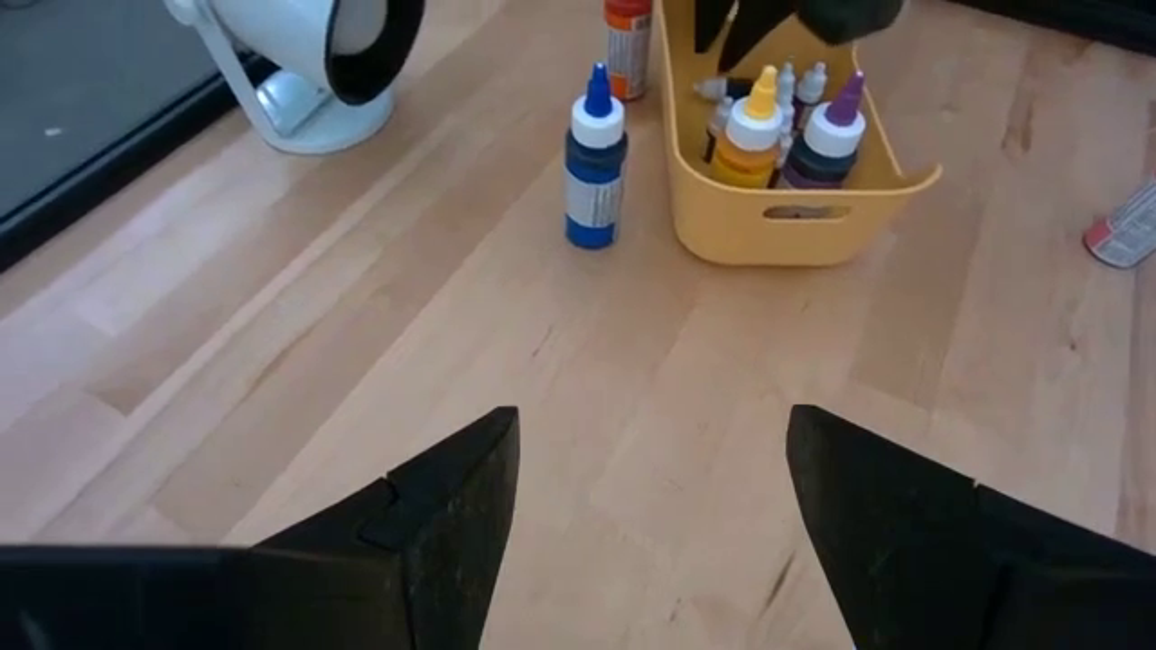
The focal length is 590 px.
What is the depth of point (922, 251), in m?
0.379
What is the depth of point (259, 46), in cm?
34.0
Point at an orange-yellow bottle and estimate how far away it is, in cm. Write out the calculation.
Pixel: (745, 159)
Edges: (729, 121), (781, 130)
Size in the image = sqrt((781 - 729)^2 + (130 - 121)^2) = 53 px
Physical size ≈ 2.8 cm
Depth = focal length * physical size / size in the image = 590 * 2.8 / 53 = 31.2 cm
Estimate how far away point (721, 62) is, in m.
0.397
